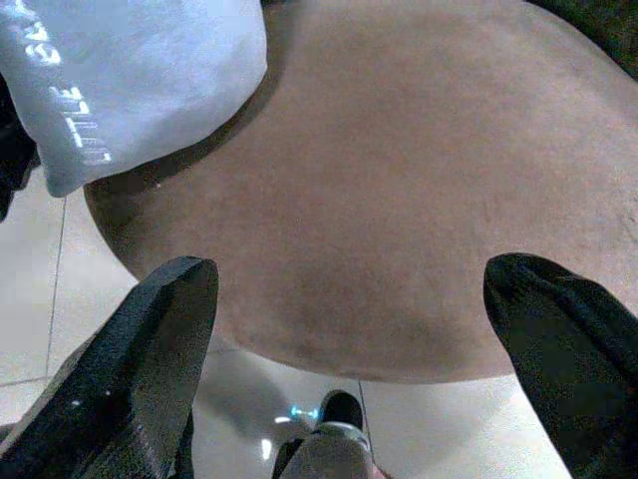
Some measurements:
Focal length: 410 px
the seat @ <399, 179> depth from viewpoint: 0.397 meters.
